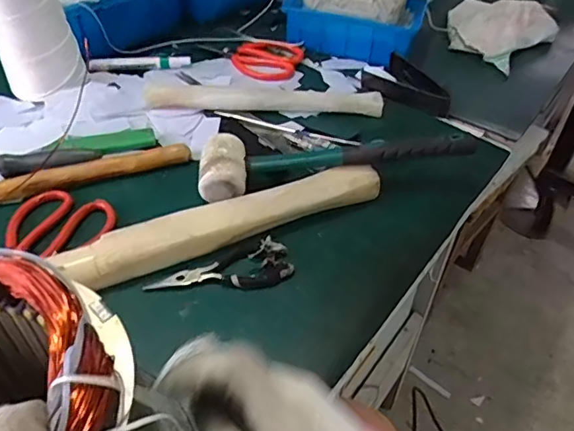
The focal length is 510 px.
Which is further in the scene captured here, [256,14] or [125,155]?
[256,14]

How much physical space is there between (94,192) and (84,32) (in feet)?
0.86

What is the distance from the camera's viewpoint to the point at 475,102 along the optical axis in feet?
3.07

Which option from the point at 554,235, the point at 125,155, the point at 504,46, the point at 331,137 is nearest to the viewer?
the point at 125,155

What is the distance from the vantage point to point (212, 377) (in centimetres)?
24.1

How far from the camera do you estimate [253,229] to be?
48.8 cm

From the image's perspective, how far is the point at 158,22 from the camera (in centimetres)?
73.7

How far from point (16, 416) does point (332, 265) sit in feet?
1.12

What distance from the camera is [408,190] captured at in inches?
21.37

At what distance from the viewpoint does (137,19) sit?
710mm

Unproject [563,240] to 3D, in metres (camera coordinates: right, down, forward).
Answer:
(0.835, 0.075, 1.515)

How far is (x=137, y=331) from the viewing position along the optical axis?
0.42m

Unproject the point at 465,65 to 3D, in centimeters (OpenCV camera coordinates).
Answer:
(27.8, -23.4, 78.8)

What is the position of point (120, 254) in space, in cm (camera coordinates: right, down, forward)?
(-14.3, 3.4, 44.7)

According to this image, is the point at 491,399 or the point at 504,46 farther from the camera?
the point at 491,399

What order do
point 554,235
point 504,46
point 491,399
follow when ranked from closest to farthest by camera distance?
point 504,46
point 491,399
point 554,235

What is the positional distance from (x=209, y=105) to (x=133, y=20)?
7.28 inches

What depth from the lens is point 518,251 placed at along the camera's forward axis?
4.957ft

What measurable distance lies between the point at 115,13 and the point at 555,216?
4.384ft

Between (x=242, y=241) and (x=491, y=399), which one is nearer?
(x=242, y=241)

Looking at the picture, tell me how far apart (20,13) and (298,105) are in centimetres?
33.4

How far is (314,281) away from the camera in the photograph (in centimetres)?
47.9

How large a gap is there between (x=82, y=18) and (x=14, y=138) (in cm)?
18.9
